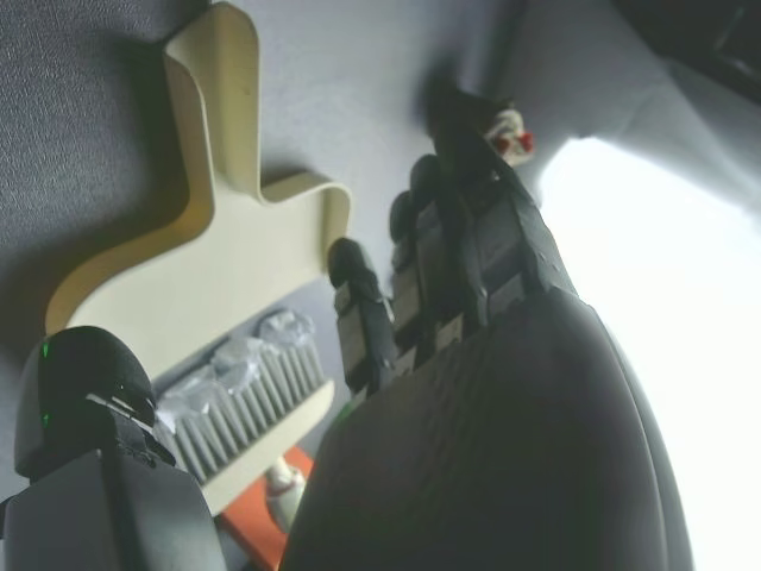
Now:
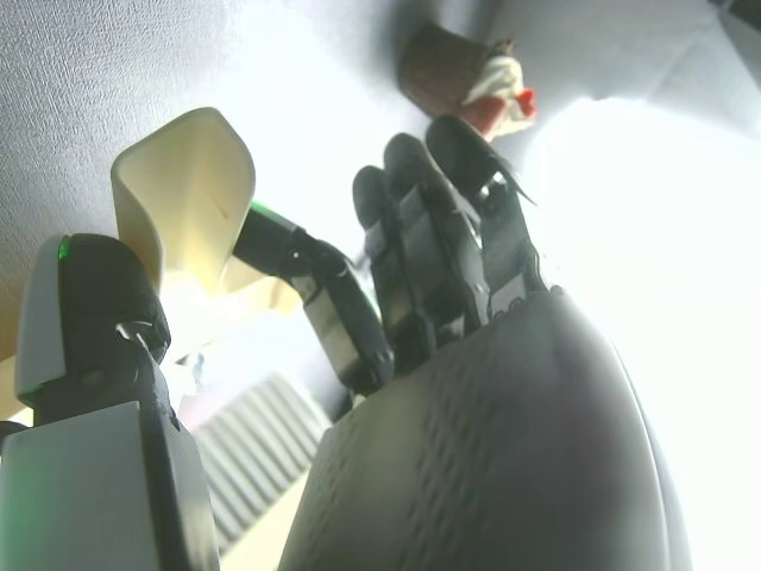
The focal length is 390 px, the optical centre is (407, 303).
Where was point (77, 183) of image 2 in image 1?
[238, 203]
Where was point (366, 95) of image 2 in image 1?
[406, 142]
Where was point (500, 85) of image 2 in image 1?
[505, 130]
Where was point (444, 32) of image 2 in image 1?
[462, 94]
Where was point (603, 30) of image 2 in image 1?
[583, 86]
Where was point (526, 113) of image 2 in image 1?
[526, 149]
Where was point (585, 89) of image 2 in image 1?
[574, 130]
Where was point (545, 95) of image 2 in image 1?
[541, 135]
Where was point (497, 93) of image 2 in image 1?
[504, 136]
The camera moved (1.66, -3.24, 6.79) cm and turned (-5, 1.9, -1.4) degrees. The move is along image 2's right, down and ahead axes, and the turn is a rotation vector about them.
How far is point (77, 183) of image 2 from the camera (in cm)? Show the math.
Same point in image 1: (238, 203)
Lens distortion: small
Corrected for the turn = (238, 203) rotated by (5, -1.9, 1.4) degrees = (221, 159)
Shift in x = 221 - 77 = 144 px
Pixels from centre = 221 - 407 = -186 px
Depth = (focal length * move right - pixels from centre * move ahead) / shift = (390 * 1.66 - (-186) * 6.79) / 144 = (647.4 - (-1262.94)) / 144 = 1910.34 / 144 = 13.3 cm
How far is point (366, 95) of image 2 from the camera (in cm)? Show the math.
Same point in image 1: (406, 142)
Lens distortion: small
Corrected for the turn = (406, 142) rotated by (5, -1.9, 1.4) degrees = (397, 100)
Shift in x = 397 - 366 = 31 px
Pixels from centre = 397 - 407 = -10 px
Depth = (focal length * move right - pixels from centre * move ahead) / shift = (390 * 1.66 - (-10) * 6.79) / 31 = (647.4 - (-67.9)) / 31 = 715.3 / 31 = 23.1 cm
